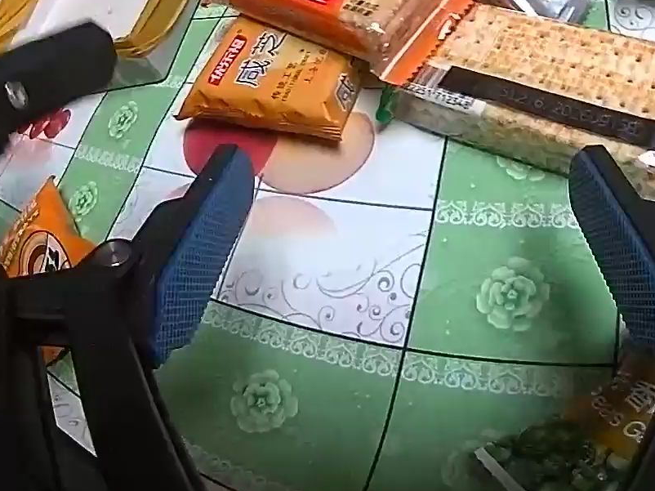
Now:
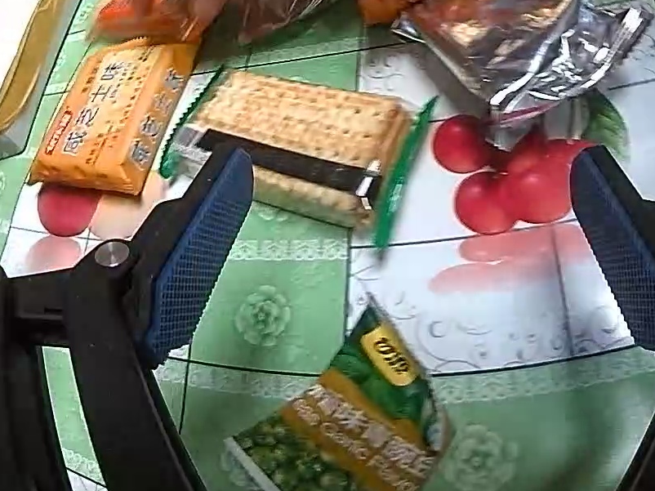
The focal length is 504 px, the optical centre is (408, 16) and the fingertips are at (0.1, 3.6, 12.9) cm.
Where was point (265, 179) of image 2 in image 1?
[539, 128]
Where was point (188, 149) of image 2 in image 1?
[425, 88]
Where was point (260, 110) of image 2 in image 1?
[519, 50]
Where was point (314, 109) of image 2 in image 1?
[589, 53]
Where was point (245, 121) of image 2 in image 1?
[502, 60]
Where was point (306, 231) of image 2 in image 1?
[568, 194]
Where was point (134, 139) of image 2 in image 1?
[341, 73]
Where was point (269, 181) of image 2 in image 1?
[545, 131]
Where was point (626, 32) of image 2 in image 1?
out of view
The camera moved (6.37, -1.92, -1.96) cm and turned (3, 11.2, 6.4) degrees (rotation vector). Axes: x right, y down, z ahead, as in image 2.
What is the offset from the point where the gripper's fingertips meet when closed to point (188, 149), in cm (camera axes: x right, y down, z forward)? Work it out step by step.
In image 1: (425, 88)
Lens distortion: too large to triangulate
Depth ≈ 18.0 cm
Right of the camera ≈ -8.7 cm
Down from the camera ≈ 5.2 cm
Offset = (right, down, depth) - fingertips = (-8.7, 5.2, 18.0) - (0.1, 3.6, 12.9) = (-8.8, 1.6, 5.1) cm
If I closed now, would that point be between the fingertips? no
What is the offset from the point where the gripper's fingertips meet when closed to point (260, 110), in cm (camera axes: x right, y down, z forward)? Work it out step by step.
In image 1: (519, 50)
Lens distortion: small
Without the rotation = (519, 50) rotated by (-3, -11.2, -6.4) degrees = (424, 69)
Parallax in x = 424 - 260 = 164 px
Pixels from centre = 424 - 408 = 16 px
Depth = (focal length · move right - pixels from centre · move ahead) / parallax = (504 · 6.37 - 16 · (-1.96)) / 164 = (3210.48 - (-31.36)) / 164 = 3241.84 / 164 = 19.8 cm
Right of the camera ≈ -6.1 cm
Down from the camera ≈ 3.9 cm
Offset = (right, down, depth) - fingertips = (-6.1, 3.9, 19.8) - (0.1, 3.6, 12.9) = (-6.2, 0.3, 6.9) cm
If I closed now, would that point be between the fingertips? no
